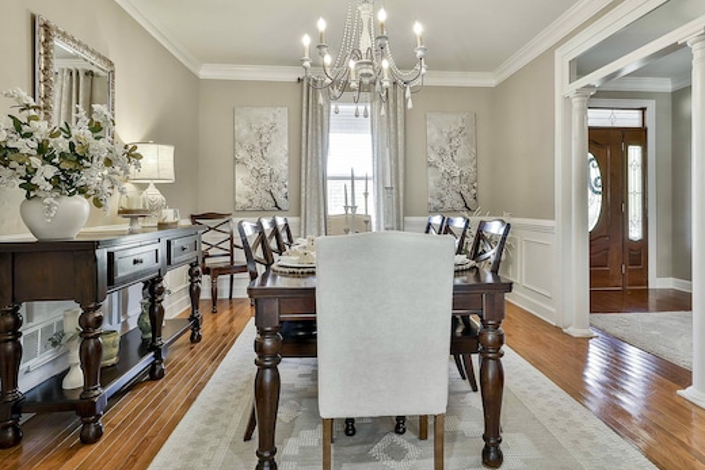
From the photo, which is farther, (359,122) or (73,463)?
(359,122)

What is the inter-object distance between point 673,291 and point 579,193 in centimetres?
277

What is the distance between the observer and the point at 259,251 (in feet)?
17.6

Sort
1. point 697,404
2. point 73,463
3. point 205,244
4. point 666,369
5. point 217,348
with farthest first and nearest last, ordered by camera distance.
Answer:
point 205,244, point 217,348, point 666,369, point 697,404, point 73,463

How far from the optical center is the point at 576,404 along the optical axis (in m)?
2.34

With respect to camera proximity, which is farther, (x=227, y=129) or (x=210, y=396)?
(x=227, y=129)

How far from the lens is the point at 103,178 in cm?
222

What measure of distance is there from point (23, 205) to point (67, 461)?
3.64 feet

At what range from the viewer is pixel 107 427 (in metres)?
2.25

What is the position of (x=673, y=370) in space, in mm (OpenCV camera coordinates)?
(2100, 884, 2812)

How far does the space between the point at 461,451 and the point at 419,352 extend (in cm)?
70

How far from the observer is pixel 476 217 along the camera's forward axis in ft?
17.2

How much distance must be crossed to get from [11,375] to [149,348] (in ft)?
2.72

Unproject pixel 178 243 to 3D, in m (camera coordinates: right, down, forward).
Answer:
(-1.16, 0.05, 3.01)

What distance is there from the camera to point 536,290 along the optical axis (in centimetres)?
427

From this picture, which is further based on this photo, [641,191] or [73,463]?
[641,191]

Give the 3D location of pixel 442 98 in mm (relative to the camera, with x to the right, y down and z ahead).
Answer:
(1105, -1674, 5246)

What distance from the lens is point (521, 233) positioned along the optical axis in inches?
179

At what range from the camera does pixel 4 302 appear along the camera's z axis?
2.02 metres

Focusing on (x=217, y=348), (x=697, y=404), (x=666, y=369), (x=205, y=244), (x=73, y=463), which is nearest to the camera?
(x=73, y=463)

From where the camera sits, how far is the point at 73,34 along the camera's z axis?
270 centimetres

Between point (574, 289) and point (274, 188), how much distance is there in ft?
10.9

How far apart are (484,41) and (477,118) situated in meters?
1.25
